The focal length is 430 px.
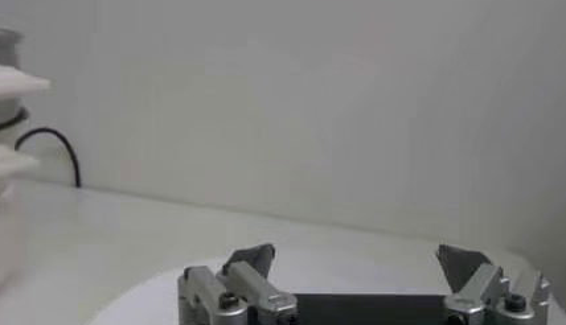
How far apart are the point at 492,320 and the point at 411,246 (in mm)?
425

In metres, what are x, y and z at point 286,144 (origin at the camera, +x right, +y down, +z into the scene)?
(0.006, -0.025, 0.602)

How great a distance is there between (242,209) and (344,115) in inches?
7.94

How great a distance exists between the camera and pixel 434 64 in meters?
0.532

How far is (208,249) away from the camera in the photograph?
1.706 ft

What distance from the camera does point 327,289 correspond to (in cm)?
43.1

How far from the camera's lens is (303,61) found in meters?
0.569

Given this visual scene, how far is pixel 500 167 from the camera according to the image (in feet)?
1.788

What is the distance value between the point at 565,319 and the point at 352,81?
0.363 metres

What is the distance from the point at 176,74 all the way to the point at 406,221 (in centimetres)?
37.7

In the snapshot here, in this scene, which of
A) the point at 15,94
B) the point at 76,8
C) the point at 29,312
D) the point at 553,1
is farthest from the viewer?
the point at 76,8

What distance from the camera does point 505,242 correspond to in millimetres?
569

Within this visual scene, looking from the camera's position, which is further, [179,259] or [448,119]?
[448,119]

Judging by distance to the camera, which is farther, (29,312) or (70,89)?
(70,89)

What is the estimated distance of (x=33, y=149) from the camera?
0.688 m

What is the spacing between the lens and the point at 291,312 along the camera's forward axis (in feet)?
0.477

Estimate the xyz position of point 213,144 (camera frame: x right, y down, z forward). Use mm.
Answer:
(-95, -25, 626)

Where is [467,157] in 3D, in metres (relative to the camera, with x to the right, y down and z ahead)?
(0.246, -0.006, 0.552)

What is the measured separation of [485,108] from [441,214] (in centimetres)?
15.6

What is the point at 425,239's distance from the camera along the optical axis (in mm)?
585

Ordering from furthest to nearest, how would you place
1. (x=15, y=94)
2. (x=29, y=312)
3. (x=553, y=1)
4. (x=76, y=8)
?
(x=76, y=8) > (x=553, y=1) > (x=29, y=312) > (x=15, y=94)

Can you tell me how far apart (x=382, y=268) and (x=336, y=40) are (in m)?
0.291

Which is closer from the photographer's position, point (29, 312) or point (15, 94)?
point (15, 94)
